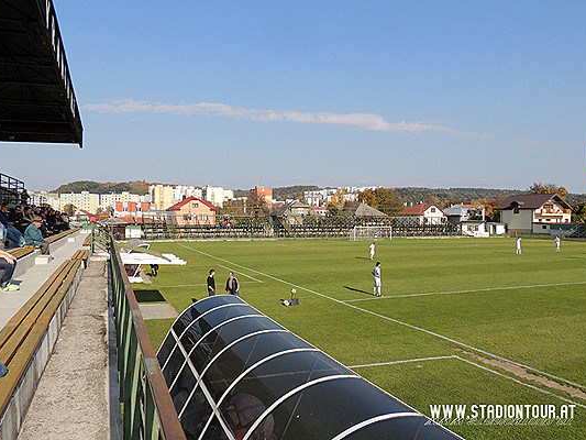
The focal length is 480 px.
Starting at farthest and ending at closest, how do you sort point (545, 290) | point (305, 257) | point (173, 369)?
point (305, 257) → point (545, 290) → point (173, 369)

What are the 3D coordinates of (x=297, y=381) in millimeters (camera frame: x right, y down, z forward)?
(37, 1389, 4147)

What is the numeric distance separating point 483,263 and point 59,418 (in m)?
33.8

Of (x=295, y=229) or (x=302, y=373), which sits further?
(x=295, y=229)

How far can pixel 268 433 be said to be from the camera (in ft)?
12.3

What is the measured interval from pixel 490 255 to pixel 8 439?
41889mm

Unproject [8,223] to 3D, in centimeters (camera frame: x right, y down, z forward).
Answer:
(-930, 13, 1544)

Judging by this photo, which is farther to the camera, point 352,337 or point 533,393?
point 352,337

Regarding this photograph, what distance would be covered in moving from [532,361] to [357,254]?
100ft

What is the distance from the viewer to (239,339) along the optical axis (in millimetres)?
5231

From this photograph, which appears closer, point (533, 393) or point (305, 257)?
point (533, 393)

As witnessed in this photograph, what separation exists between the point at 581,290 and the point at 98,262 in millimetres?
20565

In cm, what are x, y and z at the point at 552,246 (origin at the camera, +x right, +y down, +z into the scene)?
(2903, 303, 5470)

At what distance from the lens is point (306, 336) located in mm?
13015

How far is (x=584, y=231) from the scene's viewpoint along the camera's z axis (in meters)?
77.7

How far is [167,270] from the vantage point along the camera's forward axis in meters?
27.9

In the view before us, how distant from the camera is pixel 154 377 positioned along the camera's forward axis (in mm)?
2397

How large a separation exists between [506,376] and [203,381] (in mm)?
7416

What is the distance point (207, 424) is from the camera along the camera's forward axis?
14.1ft

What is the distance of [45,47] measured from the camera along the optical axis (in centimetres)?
1418

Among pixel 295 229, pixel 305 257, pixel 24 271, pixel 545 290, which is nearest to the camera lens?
pixel 24 271

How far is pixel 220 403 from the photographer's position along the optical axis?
4385 mm

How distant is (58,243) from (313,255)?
21.8 metres
